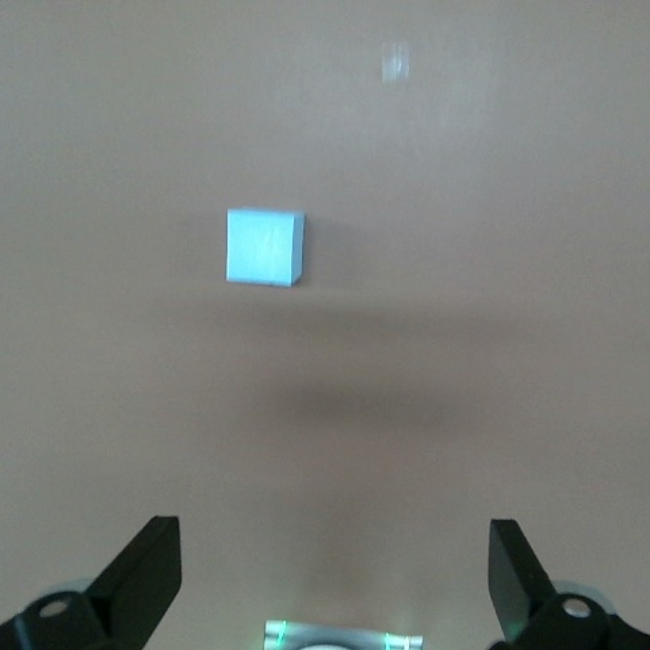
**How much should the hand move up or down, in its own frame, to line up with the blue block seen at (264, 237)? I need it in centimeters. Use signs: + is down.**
-11.8

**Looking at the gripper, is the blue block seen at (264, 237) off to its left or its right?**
left

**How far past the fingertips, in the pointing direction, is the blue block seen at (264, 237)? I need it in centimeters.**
31.0

